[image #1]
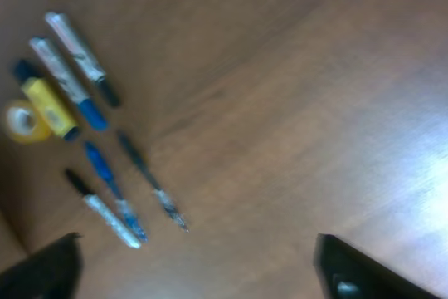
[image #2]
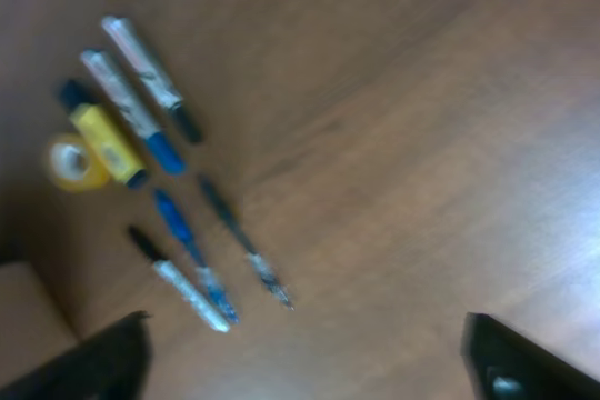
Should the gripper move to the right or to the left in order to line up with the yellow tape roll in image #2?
Left
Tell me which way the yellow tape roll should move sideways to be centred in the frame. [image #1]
Right
